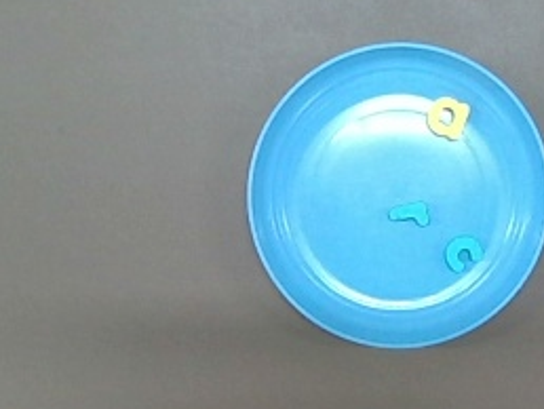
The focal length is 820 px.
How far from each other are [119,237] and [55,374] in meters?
0.111

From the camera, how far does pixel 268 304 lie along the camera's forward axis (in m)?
0.570

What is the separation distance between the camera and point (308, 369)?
1.869 feet

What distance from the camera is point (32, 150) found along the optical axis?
1.908 ft

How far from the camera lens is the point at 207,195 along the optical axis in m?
0.570

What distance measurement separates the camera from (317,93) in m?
0.546

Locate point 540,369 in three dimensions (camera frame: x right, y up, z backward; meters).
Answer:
(0.189, -0.115, -0.550)

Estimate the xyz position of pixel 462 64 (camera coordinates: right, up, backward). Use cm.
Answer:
(12.1, 8.8, -52.3)

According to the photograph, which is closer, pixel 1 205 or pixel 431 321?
pixel 431 321

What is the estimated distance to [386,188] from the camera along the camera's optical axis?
551 mm

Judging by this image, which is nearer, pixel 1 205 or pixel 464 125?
pixel 464 125

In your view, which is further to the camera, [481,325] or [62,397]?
[62,397]

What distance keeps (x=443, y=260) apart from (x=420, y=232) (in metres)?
0.024

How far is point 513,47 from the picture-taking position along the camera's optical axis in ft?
1.768

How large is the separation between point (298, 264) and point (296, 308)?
0.113 feet

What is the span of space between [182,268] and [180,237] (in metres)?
0.022

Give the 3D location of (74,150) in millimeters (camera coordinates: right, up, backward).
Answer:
(-131, 34, -578)

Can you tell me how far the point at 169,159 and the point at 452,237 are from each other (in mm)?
198

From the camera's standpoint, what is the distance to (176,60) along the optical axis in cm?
56.6

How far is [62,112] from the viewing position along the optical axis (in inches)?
22.72

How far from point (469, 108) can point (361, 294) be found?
5.60 inches
